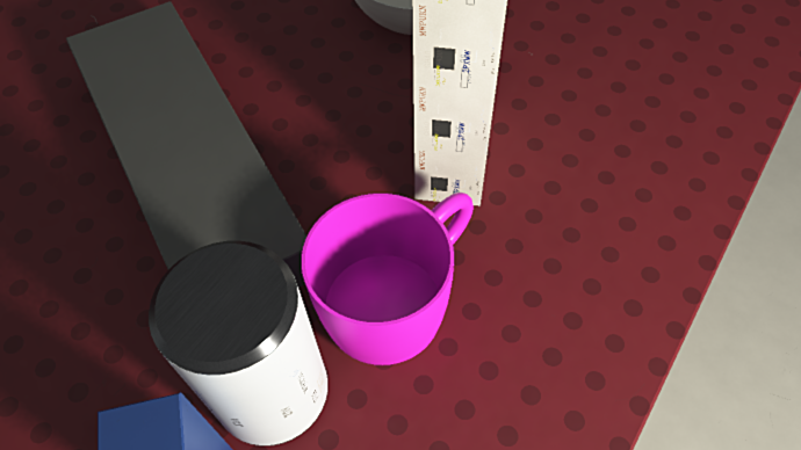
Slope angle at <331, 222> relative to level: 89 degrees
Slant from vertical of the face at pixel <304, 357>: 0 degrees
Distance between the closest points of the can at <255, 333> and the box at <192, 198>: 2 cm
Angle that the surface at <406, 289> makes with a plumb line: 90 degrees
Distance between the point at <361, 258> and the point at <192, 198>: 11 cm
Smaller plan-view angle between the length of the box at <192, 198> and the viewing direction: 27 degrees
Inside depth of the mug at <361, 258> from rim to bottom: 6 cm
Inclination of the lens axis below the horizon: 57 degrees
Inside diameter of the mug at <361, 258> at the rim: 8 cm
